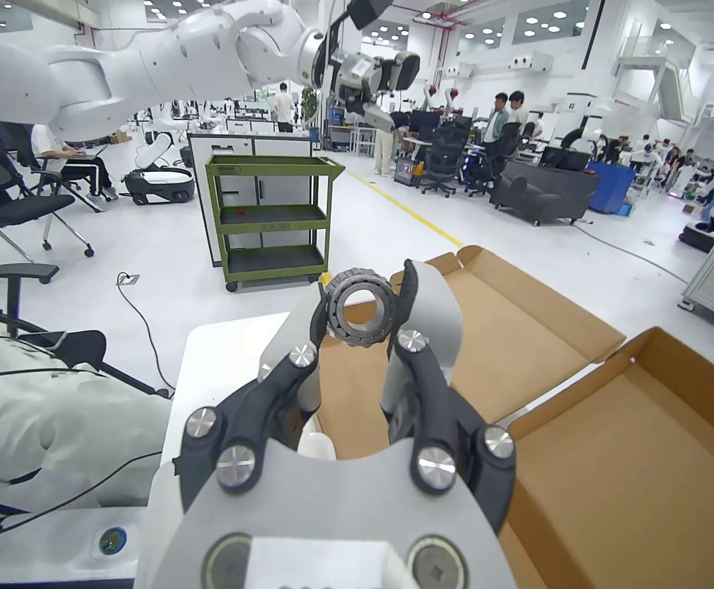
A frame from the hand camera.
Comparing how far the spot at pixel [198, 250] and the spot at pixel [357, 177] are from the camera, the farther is the spot at pixel [357, 177].
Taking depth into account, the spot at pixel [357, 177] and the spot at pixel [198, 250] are 2.83 m apart.
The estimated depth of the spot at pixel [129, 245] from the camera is 2.00 m.
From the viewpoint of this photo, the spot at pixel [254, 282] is 1.73 m away.
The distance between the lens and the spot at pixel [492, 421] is 0.36 m.
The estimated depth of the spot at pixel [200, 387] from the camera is 0.46 m.
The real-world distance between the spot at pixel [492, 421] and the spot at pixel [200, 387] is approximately 0.48 m.
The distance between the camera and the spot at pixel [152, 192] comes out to 2.63 m.
